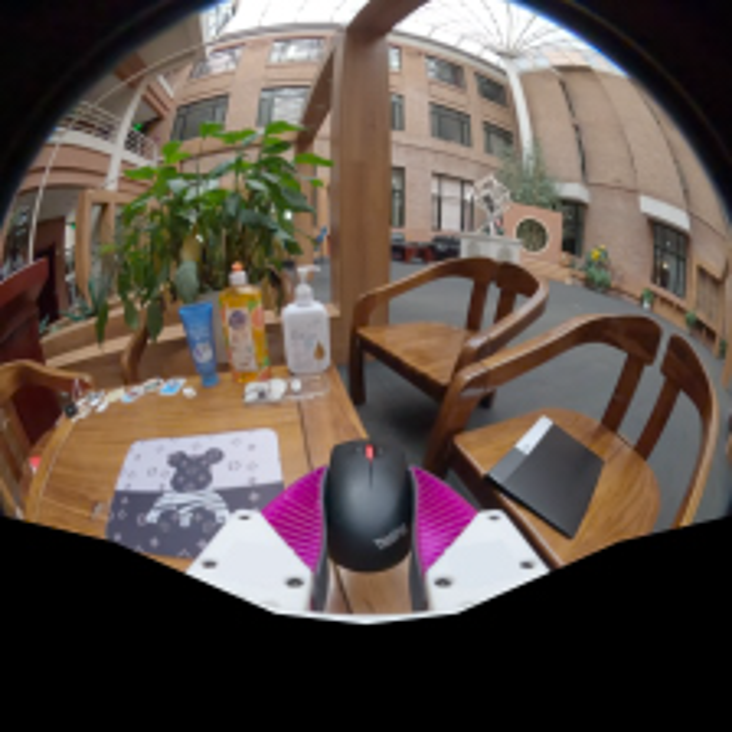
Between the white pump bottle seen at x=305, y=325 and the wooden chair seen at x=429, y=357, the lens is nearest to the white pump bottle.
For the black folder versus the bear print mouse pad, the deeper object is the black folder.
